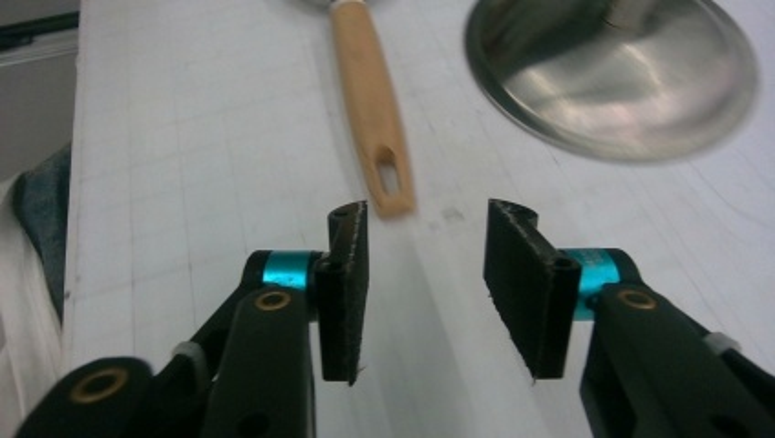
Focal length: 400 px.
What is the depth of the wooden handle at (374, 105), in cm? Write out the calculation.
Actual span ≈ 2.2 cm
Edges: (348, 112), (394, 101)
Apparent span = sqrt((394 - 348)^2 + (112 - 101)^2) = 47 px
Depth = focal length * actual span / apparent span = 400 * 2.2 / 47 = 18.7 cm
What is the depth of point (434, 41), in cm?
21.8
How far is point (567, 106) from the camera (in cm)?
19.1
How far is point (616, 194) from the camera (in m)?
0.173
